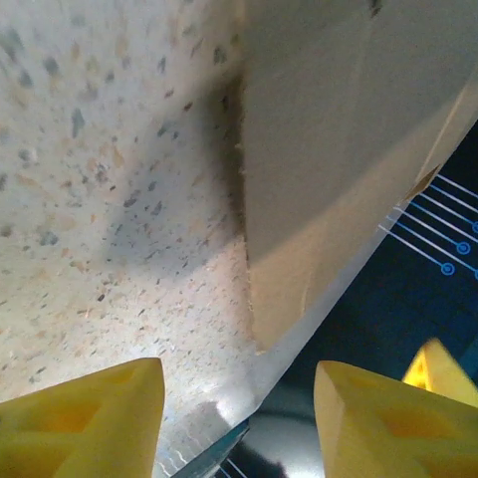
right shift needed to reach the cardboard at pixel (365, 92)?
Yep
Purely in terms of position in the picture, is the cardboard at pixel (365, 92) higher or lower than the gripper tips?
Higher
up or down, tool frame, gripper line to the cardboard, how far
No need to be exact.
Up 58 mm
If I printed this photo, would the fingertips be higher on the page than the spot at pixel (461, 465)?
Yep
